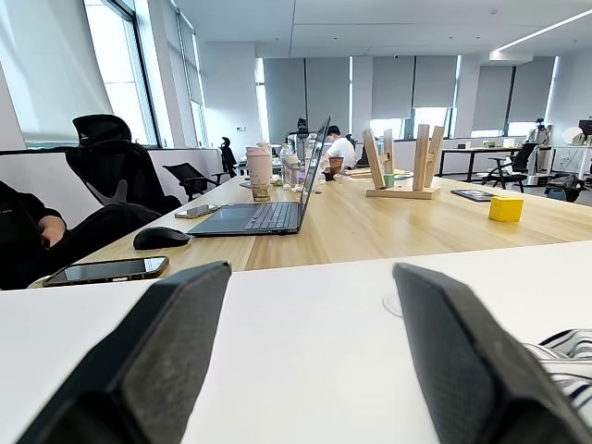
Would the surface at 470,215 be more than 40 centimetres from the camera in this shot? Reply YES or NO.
YES.

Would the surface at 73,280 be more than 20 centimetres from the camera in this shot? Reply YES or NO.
YES.

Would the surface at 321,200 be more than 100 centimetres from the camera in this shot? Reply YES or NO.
NO.

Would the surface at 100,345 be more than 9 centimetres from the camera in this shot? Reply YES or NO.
NO.

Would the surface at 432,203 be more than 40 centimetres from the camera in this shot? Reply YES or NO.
YES.

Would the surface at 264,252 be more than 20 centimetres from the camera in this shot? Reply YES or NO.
YES.

